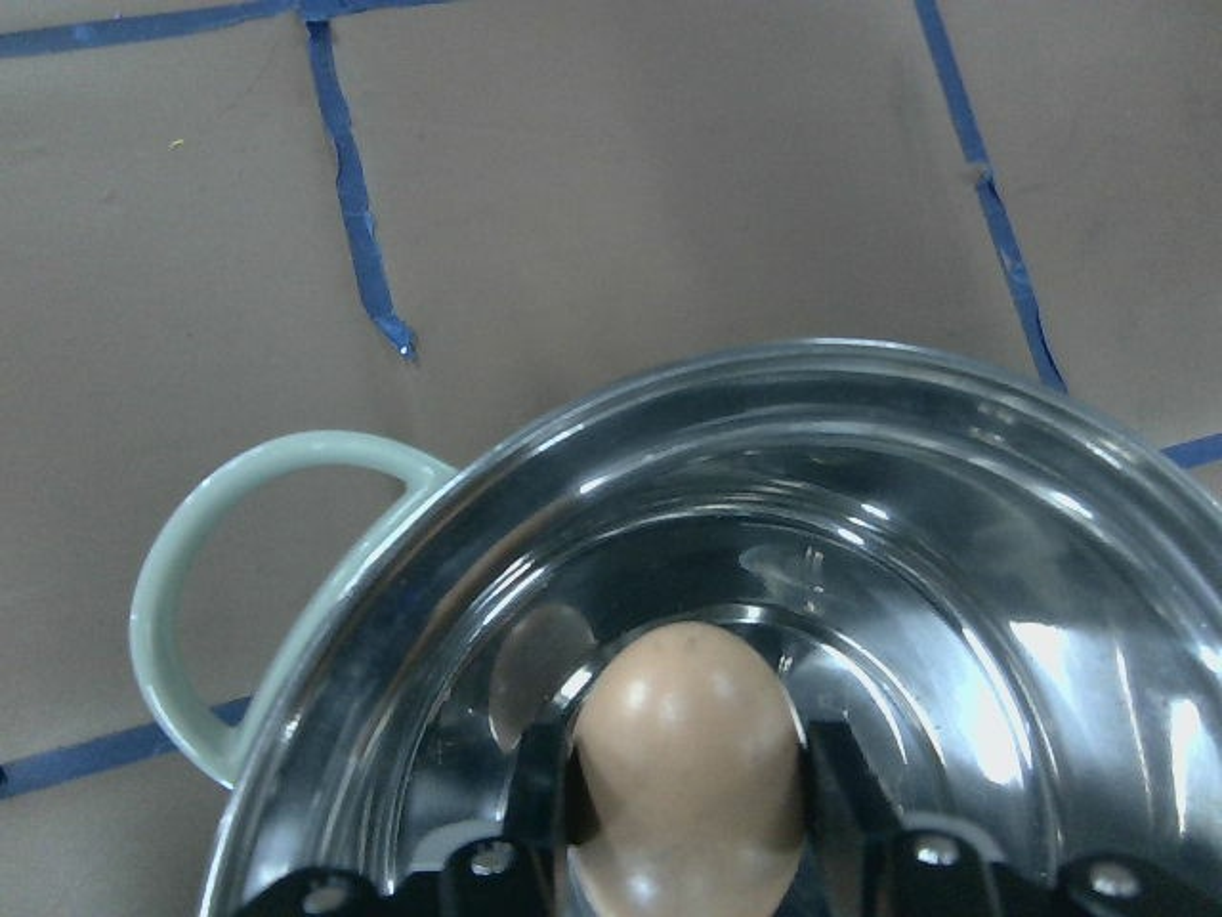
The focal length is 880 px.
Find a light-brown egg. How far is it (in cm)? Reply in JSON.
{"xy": [690, 746], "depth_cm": 14.2}
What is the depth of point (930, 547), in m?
0.229
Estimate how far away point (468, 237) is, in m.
0.312
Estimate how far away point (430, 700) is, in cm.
19.4
